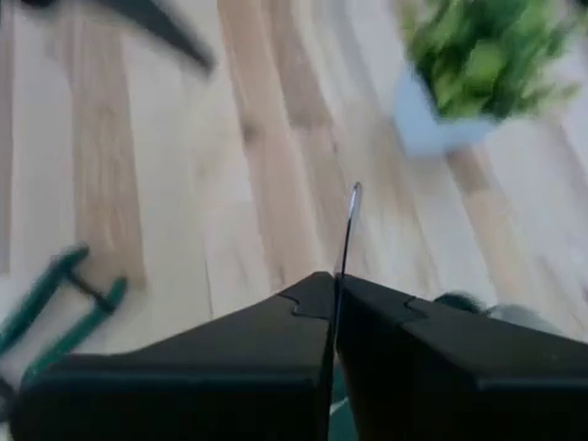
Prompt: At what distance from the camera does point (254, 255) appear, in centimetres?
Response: 30.3 centimetres

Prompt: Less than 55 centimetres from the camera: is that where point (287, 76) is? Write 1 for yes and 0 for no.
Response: 1

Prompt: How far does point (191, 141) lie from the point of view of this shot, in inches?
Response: 13.0 inches

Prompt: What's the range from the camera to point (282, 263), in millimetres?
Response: 303 millimetres

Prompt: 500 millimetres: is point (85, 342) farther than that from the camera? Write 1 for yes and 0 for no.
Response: 0

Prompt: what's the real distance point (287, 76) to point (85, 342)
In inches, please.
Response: 10.7 inches

